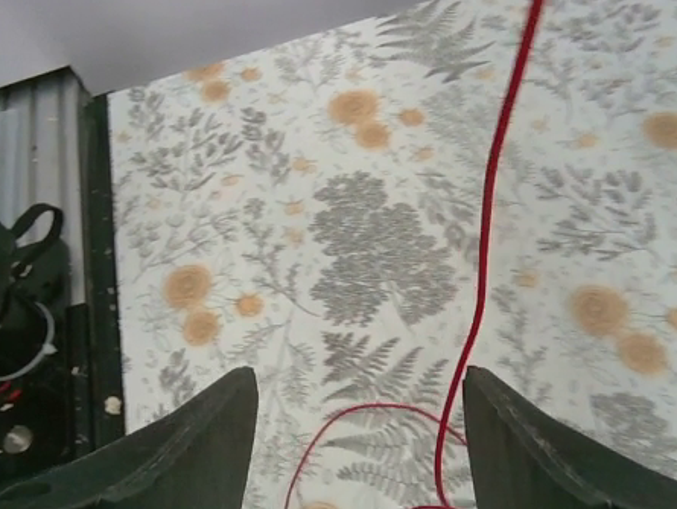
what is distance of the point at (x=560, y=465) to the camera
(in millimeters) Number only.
82
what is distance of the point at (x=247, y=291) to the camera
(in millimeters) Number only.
458
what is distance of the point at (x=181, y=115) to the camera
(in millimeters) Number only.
586
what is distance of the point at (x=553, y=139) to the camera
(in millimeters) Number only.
494
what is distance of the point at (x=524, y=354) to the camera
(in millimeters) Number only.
393
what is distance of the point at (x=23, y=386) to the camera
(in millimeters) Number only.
434
